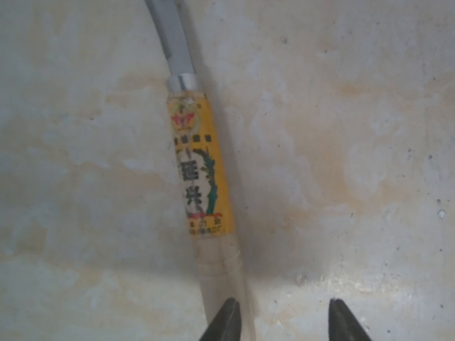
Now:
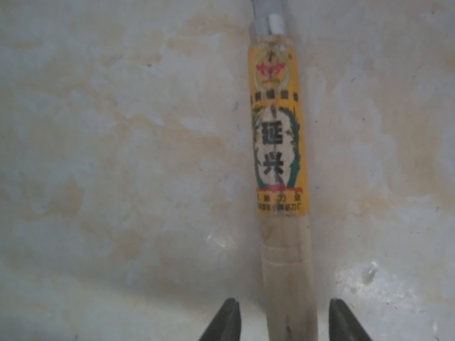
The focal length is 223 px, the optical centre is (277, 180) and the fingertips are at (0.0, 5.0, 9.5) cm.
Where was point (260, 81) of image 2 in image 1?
[176, 129]
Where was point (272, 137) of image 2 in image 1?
[190, 174]
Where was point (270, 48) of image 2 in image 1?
[180, 102]
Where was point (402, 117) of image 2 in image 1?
[311, 140]
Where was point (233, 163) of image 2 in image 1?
[172, 193]
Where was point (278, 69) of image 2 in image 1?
[189, 118]
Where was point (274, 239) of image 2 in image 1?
[202, 258]
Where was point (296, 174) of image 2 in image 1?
[214, 202]
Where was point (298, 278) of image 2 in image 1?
[225, 288]
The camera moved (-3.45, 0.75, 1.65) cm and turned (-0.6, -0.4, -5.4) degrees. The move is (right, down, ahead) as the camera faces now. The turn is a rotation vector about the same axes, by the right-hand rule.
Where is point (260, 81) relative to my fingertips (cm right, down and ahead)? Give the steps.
Same point in image 1: (176, 129)
Lens distortion: small
Without the rotation = (176, 129) rotated by (0.6, 0.4, 5.4) degrees = (183, 117)
Shift in x = 183 - 260 = -77 px
Pixels from centre = 183 - 277 = -94 px
Depth = (focal length * move right - pixels from centre * move ahead) / shift = (223 * (-3.45) - (-94) * 1.65) / (-77) = (-769.35 - (-155.1)) / (-77) = -614.25 / (-77) = 8.0 cm
Right of the camera: about -0.6 cm
Down from the camera: about -3.3 cm
From the fingertips = (right, down, depth) - fingertips = (-0.6, -3.3, 8.0) - (0.0, 5.0, 9.5) = (-0.6, -8.3, -1.5) cm
Is that point where the fingertips would close? no
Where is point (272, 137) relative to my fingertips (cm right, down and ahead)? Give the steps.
Same point in image 1: (190, 174)
Lens distortion: small
Without the rotation = (190, 174) rotated by (0.6, 0.4, 5.4) degrees = (193, 164)
Shift in x = 193 - 272 = -79 px
Pixels from centre = 193 - 277 = -84 px
Depth = (focal length * move right - pixels from centre * move ahead) / shift = (223 * (-3.45) - (-84) * 1.65) / (-79) = (-769.35 - (-138.6)) / (-79) = -630.75 / (-79) = 8.0 cm
Right of the camera = (x - centre x) * depth / focal length = (272 - 277) * 8.0 / 223 = -0.2 cm
Down from the camera = (y - centre y) * depth / focal length = (137 - 180) * 8.0 / 223 = -1.5 cm
From the fingertips = (right, down, depth) - fingertips = (-0.2, -1.5, 8.0) - (0.0, 5.0, 9.5) = (-0.2, -6.5, -1.5) cm
Is that point where the fingertips would close? no
